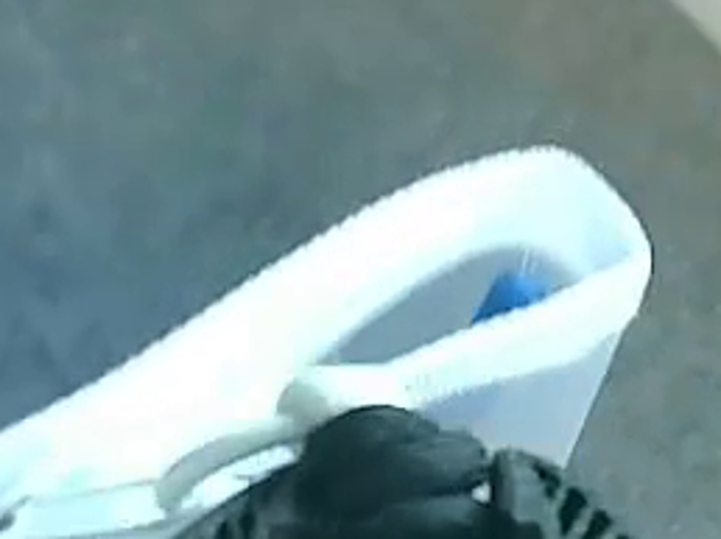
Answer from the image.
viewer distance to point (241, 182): 18.4 inches
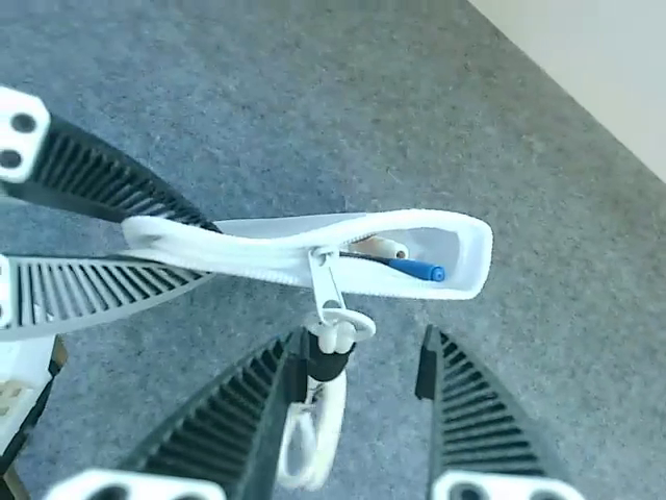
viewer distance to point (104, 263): 5.7 inches
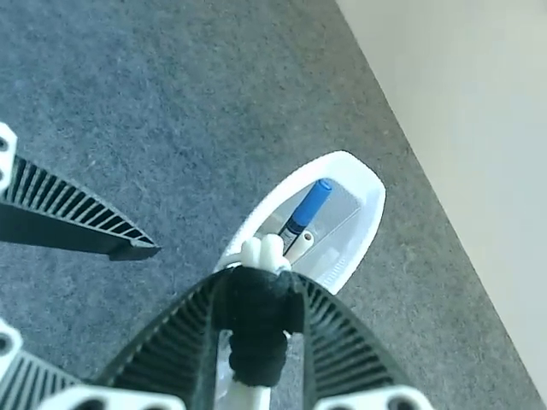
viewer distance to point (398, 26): 19.9 inches
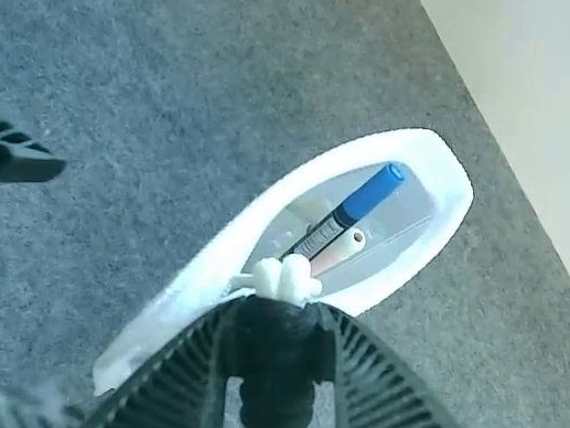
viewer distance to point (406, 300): 15.3 inches
